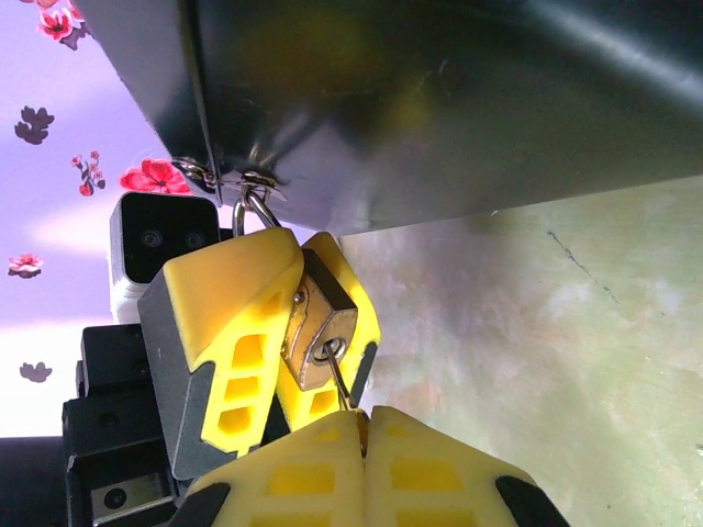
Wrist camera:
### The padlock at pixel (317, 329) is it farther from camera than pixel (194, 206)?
Nope

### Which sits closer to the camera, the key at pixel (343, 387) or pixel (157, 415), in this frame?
It looks like the key at pixel (343, 387) is nearer.

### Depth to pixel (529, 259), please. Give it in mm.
166 mm or so.

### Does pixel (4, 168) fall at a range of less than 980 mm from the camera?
Yep

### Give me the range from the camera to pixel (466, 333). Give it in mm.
Close to 214 mm.

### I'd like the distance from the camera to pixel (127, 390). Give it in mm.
Roughly 142 mm.

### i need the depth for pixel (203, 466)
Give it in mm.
Roughly 117 mm.

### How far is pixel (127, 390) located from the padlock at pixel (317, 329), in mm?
I'd say 82 mm.

